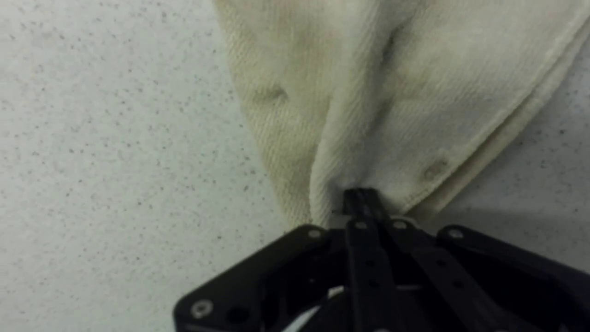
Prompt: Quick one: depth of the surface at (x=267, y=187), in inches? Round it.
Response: Around 7in.

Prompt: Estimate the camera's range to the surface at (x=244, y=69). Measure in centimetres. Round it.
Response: 16cm from the camera.

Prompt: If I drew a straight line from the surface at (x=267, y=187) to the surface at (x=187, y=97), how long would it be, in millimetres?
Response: Looks like 62mm.

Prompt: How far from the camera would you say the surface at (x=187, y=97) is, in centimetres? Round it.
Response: 17cm or so.

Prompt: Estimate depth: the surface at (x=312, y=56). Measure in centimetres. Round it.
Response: I'd say 15cm.

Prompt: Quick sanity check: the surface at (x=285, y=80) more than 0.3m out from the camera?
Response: nope

